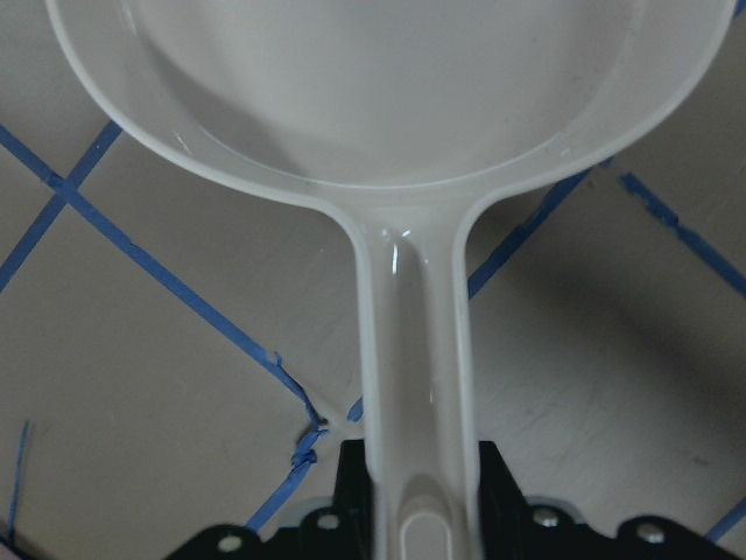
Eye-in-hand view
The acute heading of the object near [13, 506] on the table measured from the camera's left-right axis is 78°.
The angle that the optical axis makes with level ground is 82°.
